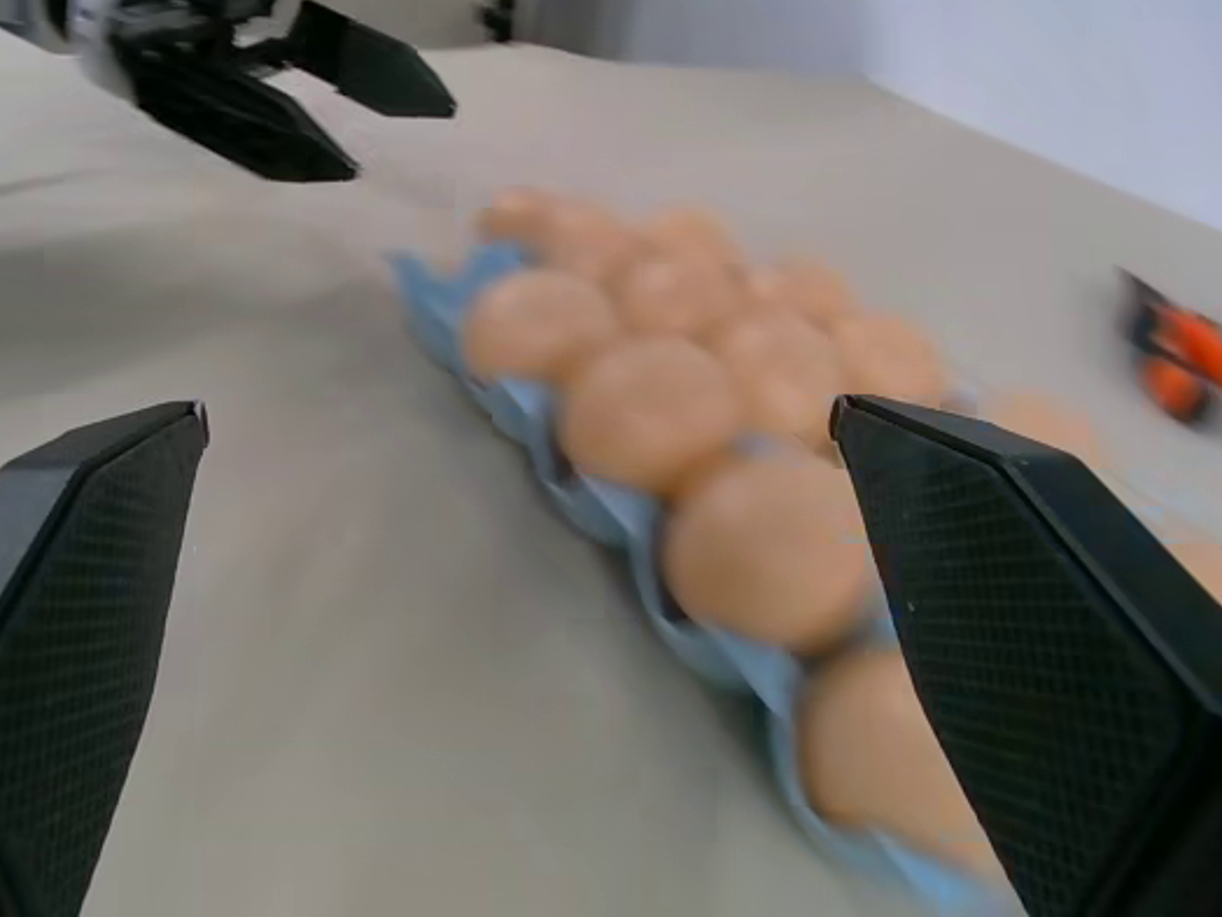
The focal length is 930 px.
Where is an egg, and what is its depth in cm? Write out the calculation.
Pixel: (763, 556)
Edge pixels: (745, 636), (806, 455)
Apparent size = sqrt((806 - 745)^2 + (636 - 455)^2) = 191 px
True size ≈ 4.2 cm
Depth = focal length * true size / apparent size = 930 * 4.2 / 191 = 20.5 cm
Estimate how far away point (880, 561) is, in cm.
9.5
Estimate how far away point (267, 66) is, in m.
0.335
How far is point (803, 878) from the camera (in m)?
0.179
